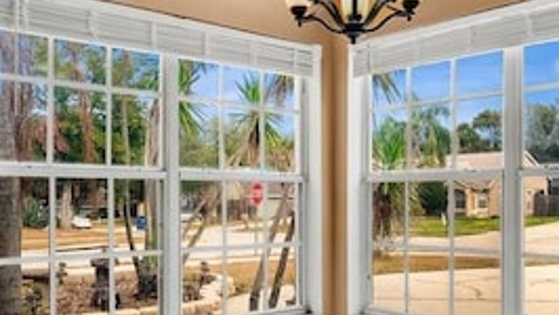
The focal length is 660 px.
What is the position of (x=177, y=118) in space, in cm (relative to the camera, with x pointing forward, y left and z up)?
(359, 56, 21)

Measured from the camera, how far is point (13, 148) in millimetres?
3058

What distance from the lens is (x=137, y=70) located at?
137 inches

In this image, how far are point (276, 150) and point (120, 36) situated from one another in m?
1.23

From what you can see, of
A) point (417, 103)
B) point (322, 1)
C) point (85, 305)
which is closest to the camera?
point (322, 1)

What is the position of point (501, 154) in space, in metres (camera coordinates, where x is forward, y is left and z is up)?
(3.55, -1.18, 0.01)

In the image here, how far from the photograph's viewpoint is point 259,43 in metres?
3.94

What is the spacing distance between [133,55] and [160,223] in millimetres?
907

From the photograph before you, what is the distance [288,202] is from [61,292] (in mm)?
1555

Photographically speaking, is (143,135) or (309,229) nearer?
(143,135)

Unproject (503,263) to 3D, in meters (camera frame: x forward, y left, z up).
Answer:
(3.48, -1.17, -0.56)

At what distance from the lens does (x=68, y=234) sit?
10.4 feet

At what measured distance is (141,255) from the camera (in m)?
3.46

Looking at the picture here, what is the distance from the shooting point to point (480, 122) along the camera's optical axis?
3.65 meters

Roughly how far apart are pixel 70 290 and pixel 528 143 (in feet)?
8.03

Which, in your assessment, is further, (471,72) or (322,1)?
(471,72)

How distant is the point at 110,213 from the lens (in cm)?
334

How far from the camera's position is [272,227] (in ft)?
13.4

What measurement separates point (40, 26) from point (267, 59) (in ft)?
4.52

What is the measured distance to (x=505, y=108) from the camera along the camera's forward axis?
3.52 m

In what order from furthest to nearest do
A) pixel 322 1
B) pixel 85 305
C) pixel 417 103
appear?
pixel 417 103, pixel 85 305, pixel 322 1

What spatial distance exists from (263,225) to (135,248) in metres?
0.90

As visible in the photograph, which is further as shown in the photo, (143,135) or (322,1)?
(143,135)
